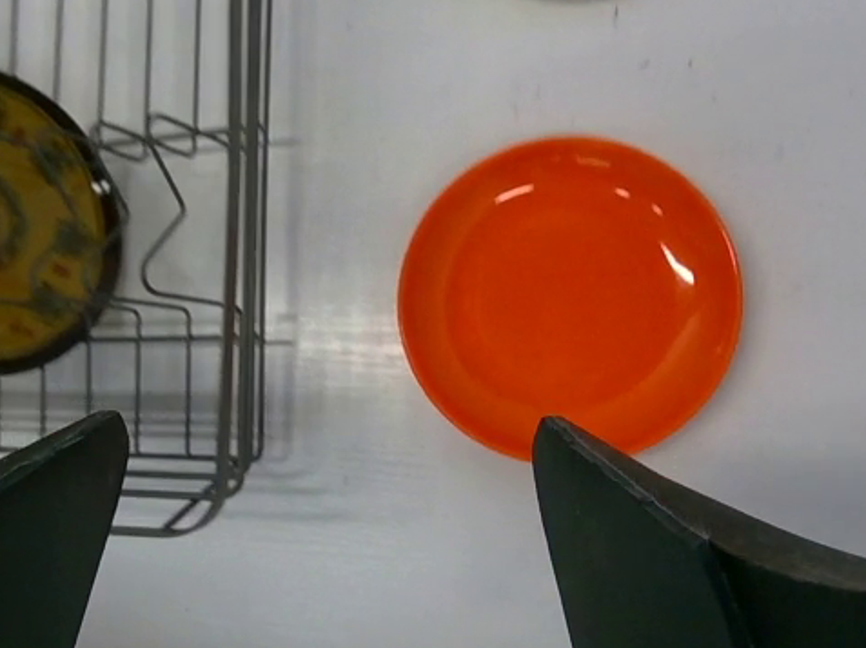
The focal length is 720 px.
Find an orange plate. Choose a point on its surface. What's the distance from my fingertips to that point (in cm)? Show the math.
Where the fingertips would meet: pixel (325, 431), depth ≈ 14.9 cm
Orange plate: pixel (570, 294), depth ≈ 33.3 cm
Forward = object depth − fingertip depth = 33.3 − 14.9 = 18.4 cm
Right of the fingertips ≈ 10.7 cm
Down from the fingertips ≈ -4.0 cm
Distance = √(forward² + right² + down²) = √(18.4² + 10.7² + (-4.0)²) = 21.7 cm
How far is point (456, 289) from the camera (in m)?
0.347
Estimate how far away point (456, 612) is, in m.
0.345
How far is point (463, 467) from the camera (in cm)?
34.9
